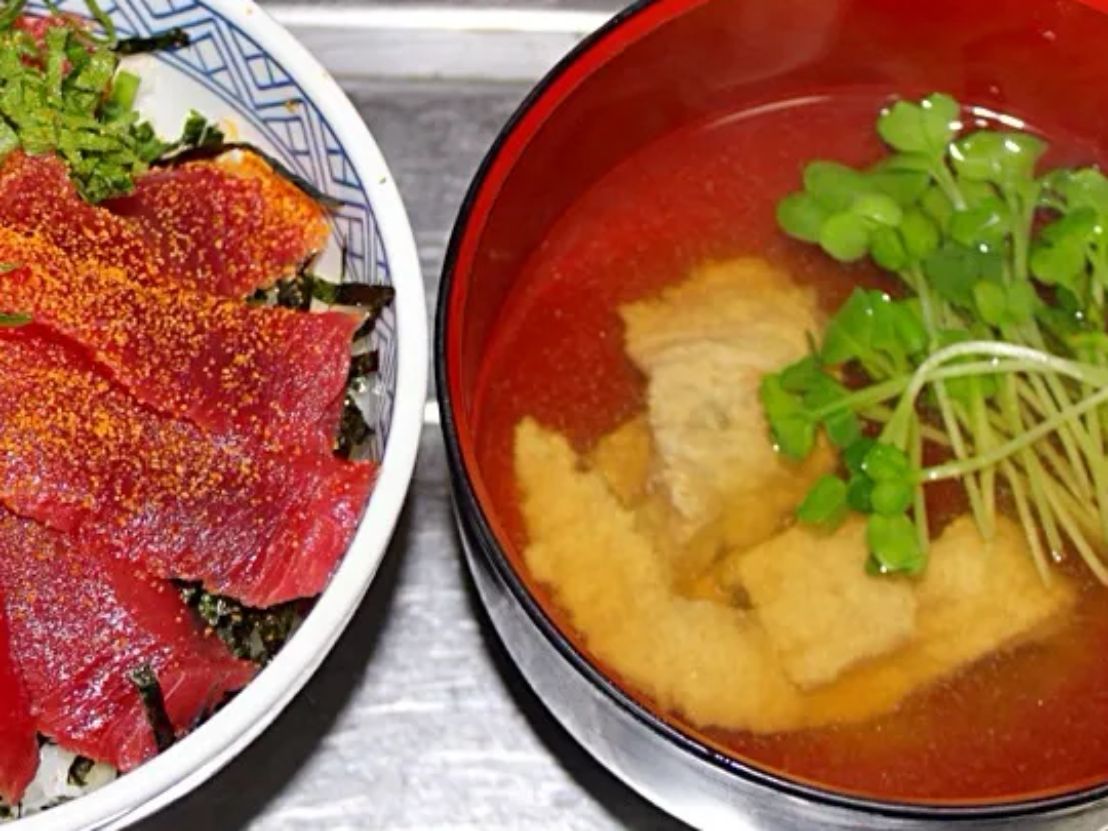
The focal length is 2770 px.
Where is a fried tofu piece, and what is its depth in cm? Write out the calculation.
Location: (643, 602)
Opposite edges: (516, 429), (766, 729)
Apparent size = √((766 − 516)² + (729 − 429)²) = 391 px
True size ≈ 5.7 cm
Depth = focal length × true size ÷ apparent size = 2770 × 5.7 ÷ 391 = 40.4 cm
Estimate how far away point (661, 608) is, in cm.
40.5
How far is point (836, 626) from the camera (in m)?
0.407
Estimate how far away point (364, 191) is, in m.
0.401
